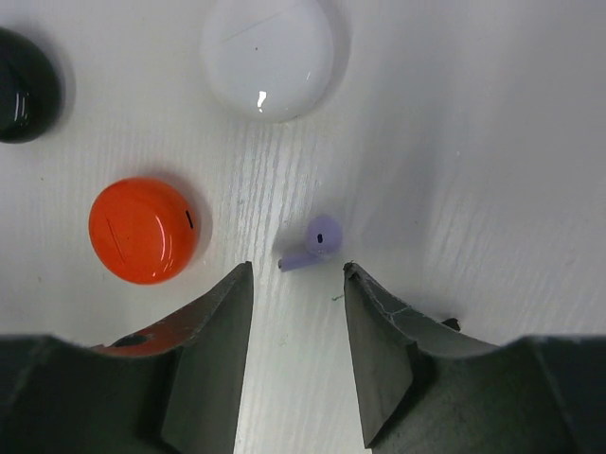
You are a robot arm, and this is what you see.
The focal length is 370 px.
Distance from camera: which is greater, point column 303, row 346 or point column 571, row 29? point column 303, row 346
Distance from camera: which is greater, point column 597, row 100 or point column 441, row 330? point column 597, row 100
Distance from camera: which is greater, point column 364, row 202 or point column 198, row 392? point column 364, row 202
